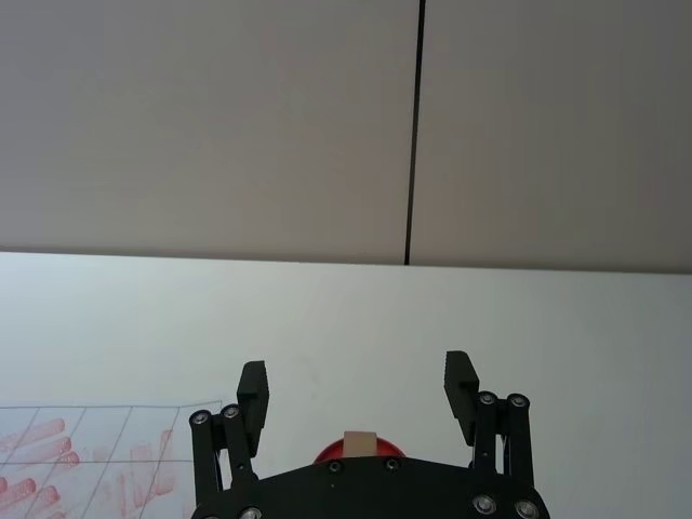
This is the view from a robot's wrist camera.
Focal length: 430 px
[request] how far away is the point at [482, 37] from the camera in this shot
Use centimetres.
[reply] It's 32.8 cm away.
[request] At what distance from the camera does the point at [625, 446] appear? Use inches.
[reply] The camera is 10.9 in from the point at [625, 446].
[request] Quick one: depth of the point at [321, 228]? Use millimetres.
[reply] It's about 422 mm away.
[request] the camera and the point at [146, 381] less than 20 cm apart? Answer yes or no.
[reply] No
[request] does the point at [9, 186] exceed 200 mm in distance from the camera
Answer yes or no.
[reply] Yes
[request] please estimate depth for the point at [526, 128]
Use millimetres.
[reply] Close to 361 mm.
